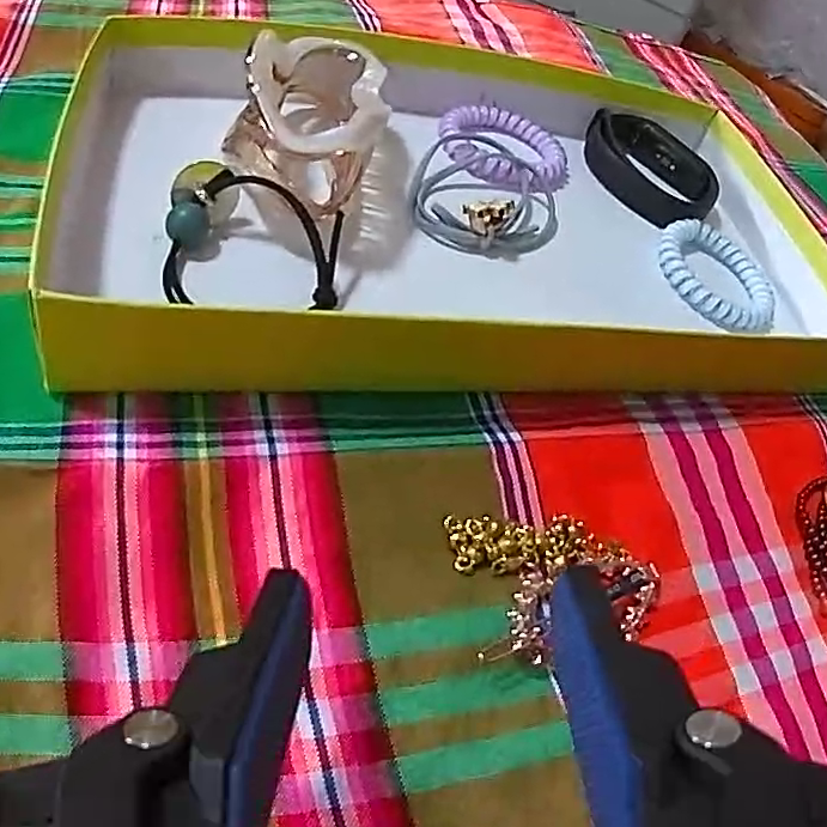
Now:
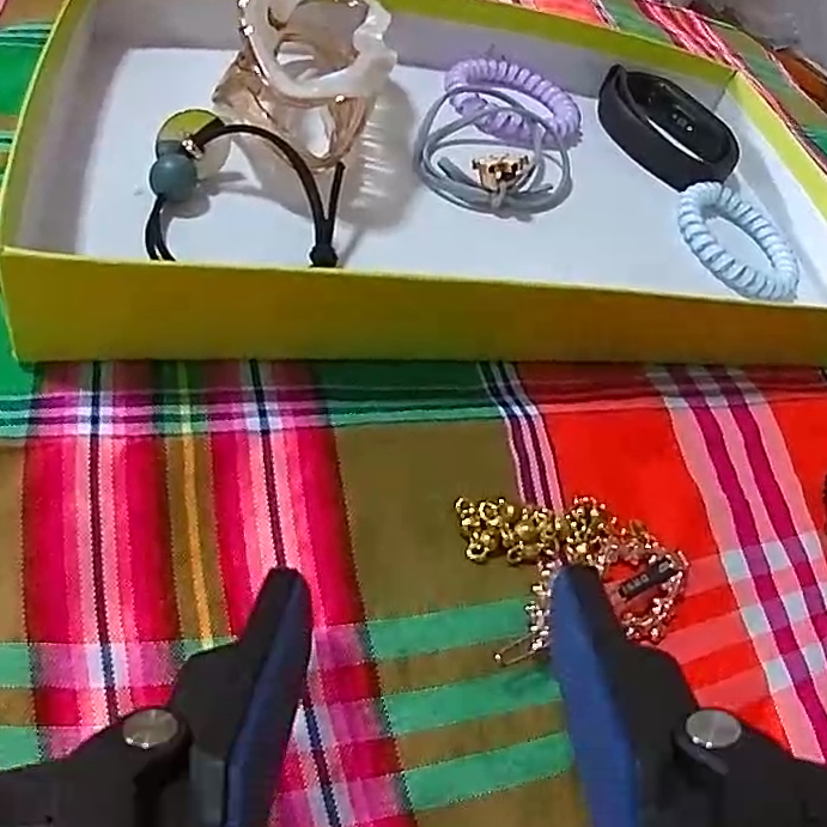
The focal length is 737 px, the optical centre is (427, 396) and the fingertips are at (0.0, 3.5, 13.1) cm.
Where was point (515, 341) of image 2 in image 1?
[501, 373]
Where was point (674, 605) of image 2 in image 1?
[646, 613]
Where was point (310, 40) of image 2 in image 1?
[312, 90]
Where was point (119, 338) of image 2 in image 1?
[141, 371]
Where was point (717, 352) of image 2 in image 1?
[693, 380]
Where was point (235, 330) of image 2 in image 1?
[245, 366]
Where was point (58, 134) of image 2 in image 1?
[80, 181]
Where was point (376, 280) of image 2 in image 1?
[372, 320]
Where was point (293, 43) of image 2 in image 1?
[296, 94]
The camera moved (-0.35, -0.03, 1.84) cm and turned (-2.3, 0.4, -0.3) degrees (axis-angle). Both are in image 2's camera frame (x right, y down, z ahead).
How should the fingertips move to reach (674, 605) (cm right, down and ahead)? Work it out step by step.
Match in image 1: (646, 613)
Lens distortion: too large to triangulate
Estimated depth ≈ 16.4 cm
Right of the camera ≈ 5.9 cm
Down from the camera ≈ 5.0 cm
From the fingertips = (right, down, depth) - fingertips = (5.9, 5.0, 16.4) - (0.0, 3.5, 13.1) = (5.9, 1.5, 3.3) cm
Between the fingers? no
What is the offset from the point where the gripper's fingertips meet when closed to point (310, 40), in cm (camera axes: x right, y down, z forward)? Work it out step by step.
Match in image 1: (312, 90)
Lens distortion: too large to triangulate
Estimated depth ≈ 21.9 cm
Right of the camera ≈ -3.8 cm
Down from the camera ≈ -11.7 cm
From the fingertips = (right, down, depth) - fingertips = (-3.8, -11.7, 21.9) - (0.0, 3.5, 13.1) = (-3.8, -15.2, 8.8) cm
Between the fingers? no
